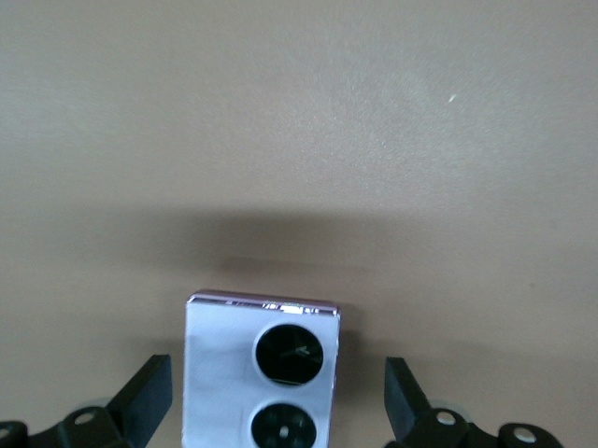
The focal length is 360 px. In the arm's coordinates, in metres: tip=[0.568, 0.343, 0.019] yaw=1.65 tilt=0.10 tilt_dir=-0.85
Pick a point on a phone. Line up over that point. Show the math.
Phone: at (260, 352)
Where the gripper would land: (281, 357)
Gap right in the image ~ -0.010 m
Gap up in the image ~ 0.003 m
Image right, in the arm's axes = (cos(yaw), sin(yaw)) = (cos(1.65), sin(1.65)) = (-0.079, 0.997)
Image up, in the arm's axes = (-sin(yaw), cos(yaw)) = (-0.997, -0.079)
Move = gap right * image right + gap up * image up = -0.010 * (-0.079, 0.997) + 0.003 * (-0.997, -0.079) = (-0.002, -0.010) m
Target = tip + move = (0.568, 0.343) + (-0.002, -0.010) = (0.566, 0.333) m
Distance to move = sqrt((-0.002)**2 + (-0.010)**2) = 0.010 m
Lined up to begin with (within 0.02 m)? 0.010 < 0.02, so yes
